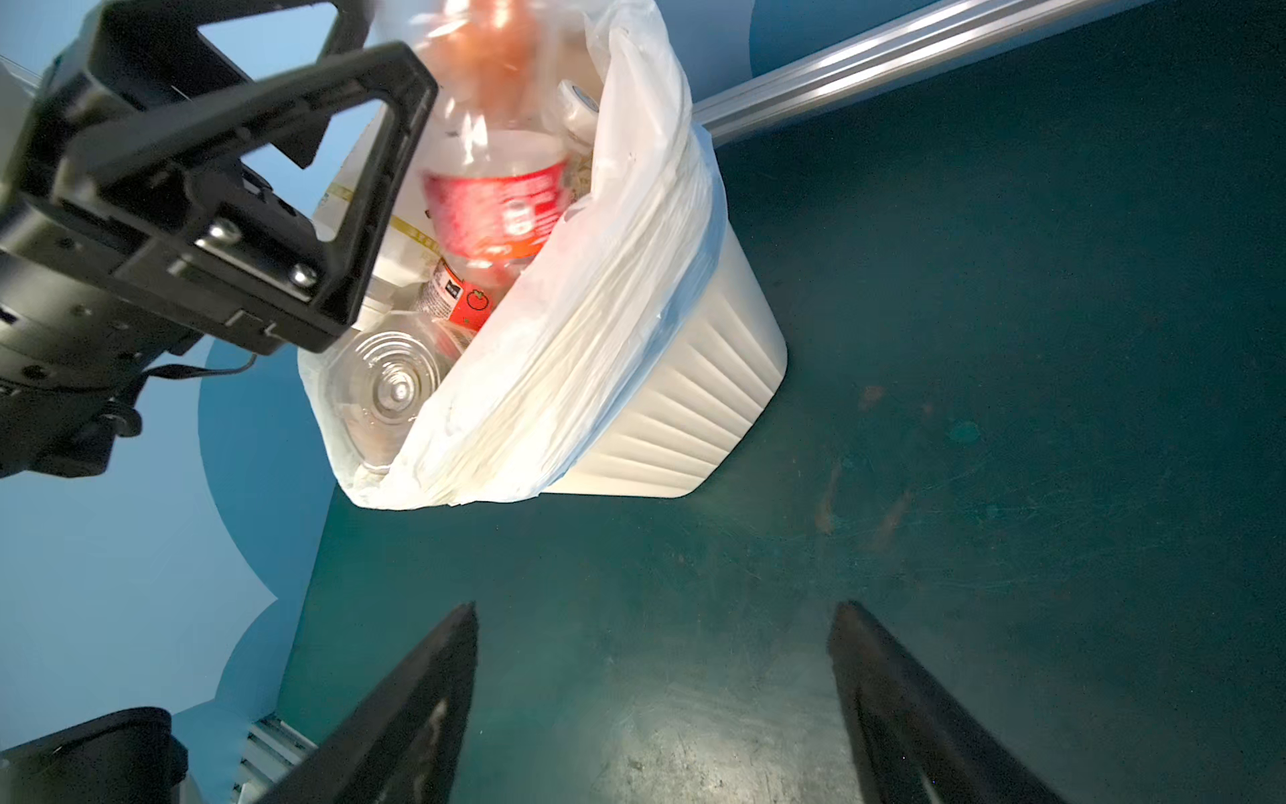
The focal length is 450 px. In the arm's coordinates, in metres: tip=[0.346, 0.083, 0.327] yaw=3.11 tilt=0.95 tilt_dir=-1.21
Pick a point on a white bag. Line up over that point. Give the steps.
White bag: at (578, 333)
Where the gripper would land: (836, 600)
Offset right in the image ≈ -0.052 m
Offset up in the image ≈ 0.100 m
Image right, in the arm's axes = (cos(yaw), sin(yaw)) = (cos(3.11), sin(3.11)) = (-1.000, 0.032)
Image up, in the arm's axes = (-sin(yaw), cos(yaw)) = (-0.032, -1.000)
Move = offset right · image right + offset up · image up = -0.052 · (-1.000, 0.032) + 0.100 · (-0.032, -1.000) = (0.049, -0.102) m
Target = tip + move = (0.346, 0.083) + (0.049, -0.102) = (0.395, -0.019) m
Distance to move = √(0.049² + (-0.102)²) = 0.113 m
Lined up before the move (within 0.02 m)? 0.113 ≥ 0.02, so no
